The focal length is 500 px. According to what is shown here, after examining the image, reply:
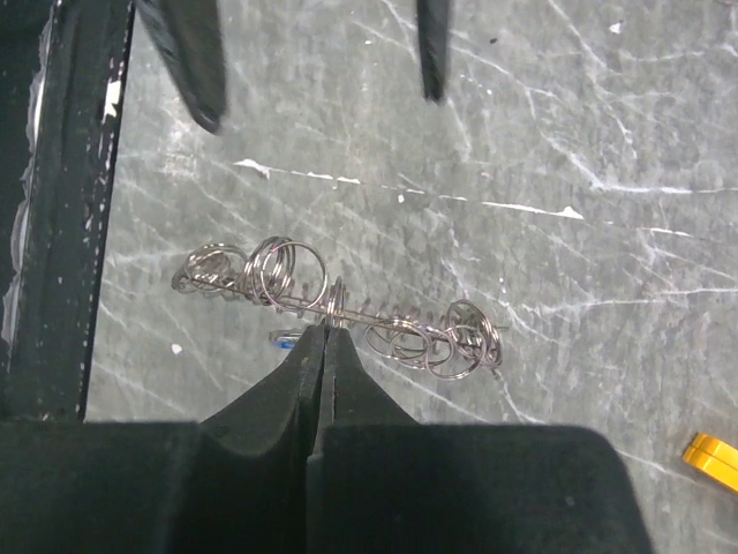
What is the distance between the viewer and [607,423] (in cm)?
50.3

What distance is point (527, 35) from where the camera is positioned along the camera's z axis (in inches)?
18.38

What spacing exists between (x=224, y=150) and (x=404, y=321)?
0.224m

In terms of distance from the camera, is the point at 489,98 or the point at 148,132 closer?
the point at 148,132

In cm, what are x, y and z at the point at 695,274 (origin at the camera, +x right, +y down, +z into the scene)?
(32.1, -0.3, 50.4)

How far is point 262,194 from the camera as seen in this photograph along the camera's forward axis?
44.5 centimetres

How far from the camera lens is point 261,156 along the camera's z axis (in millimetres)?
443

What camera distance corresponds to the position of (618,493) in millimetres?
32

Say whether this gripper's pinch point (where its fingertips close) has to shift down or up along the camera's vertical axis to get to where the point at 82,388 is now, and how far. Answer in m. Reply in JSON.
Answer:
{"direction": "down", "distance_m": 0.082}

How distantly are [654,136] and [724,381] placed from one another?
0.255 metres

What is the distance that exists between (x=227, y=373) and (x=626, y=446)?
1.303ft

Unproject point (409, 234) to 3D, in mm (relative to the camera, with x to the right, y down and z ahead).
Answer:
(37, -39, 465)

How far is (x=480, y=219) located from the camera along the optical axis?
18.60 inches

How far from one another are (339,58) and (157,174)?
0.193 meters

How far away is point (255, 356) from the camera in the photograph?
17.86 inches

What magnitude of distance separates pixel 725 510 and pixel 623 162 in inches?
14.63

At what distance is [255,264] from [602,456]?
16.92 inches

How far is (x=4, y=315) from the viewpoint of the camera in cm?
41.8

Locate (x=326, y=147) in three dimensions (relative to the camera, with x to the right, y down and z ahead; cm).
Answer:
(-3.9, -11.7, 45.0)

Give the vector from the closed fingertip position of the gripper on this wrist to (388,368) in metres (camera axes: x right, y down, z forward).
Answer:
(0.030, 0.068, 0.322)

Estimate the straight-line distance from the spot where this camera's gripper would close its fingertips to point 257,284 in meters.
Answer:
0.312

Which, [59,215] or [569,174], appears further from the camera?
[569,174]

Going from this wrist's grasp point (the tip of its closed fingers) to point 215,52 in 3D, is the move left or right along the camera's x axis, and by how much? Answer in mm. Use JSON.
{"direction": "left", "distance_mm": 23}

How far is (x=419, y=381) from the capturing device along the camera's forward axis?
47.5cm
